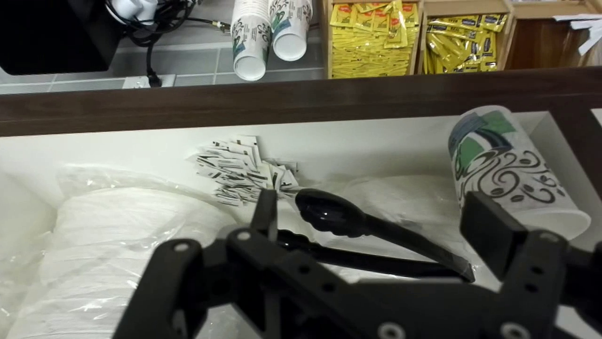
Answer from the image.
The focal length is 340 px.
1. How far into the scene is the paper cup @ (512, 166), counting from the camera? No need to be exact.
Looks like 26 cm.
2. How far into the scene is pixel (52, 301), counting from the camera? No need to be exact.
Looks like 30 cm.
3. How far into the scene is pixel (279, 150), counting from the camera? No need to be exact.
Looks like 35 cm.
